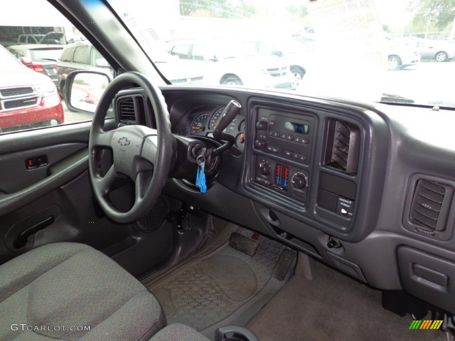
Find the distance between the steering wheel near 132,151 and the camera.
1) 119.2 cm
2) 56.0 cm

1) 119.2 cm

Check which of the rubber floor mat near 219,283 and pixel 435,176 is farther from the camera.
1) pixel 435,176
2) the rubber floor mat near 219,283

2) the rubber floor mat near 219,283

